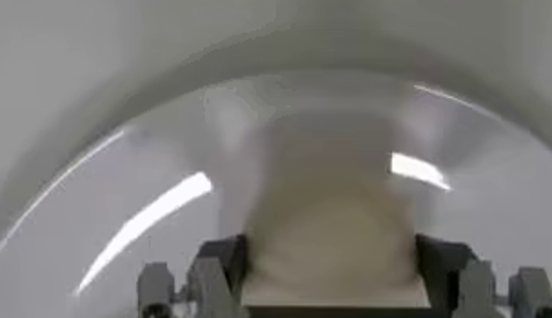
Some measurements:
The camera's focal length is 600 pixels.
<question>Please tell me the depth of the spot at [420, 51] as seen from the camera.
(a) 48.3 cm
(b) 26.7 cm
(c) 87.3 cm
(d) 14.8 cm</question>
<answer>b</answer>
<question>the spot at [155, 295] further from lens than the spot at [325, 277]
(a) Yes
(b) No</question>
<answer>b</answer>
<question>Can you tell how far the baozi at [329, 249] is from the camera?
(a) 32.1 cm
(b) 22.9 cm
(c) 45.0 cm</question>
<answer>b</answer>
<question>Estimate depth: the spot at [296, 82].
(a) 38.7 cm
(b) 61.1 cm
(c) 24.5 cm</question>
<answer>c</answer>
<question>Distance, the spot at [155, 295] to the baozi at [329, 249]?
(a) 13.2 cm
(b) 8.0 cm
(c) 35.6 cm
(d) 21.7 cm</question>
<answer>b</answer>
<question>Looking at this photo, what's the depth of the spot at [89, 153]?
(a) 9.8 cm
(b) 24.1 cm
(c) 15.4 cm</question>
<answer>b</answer>
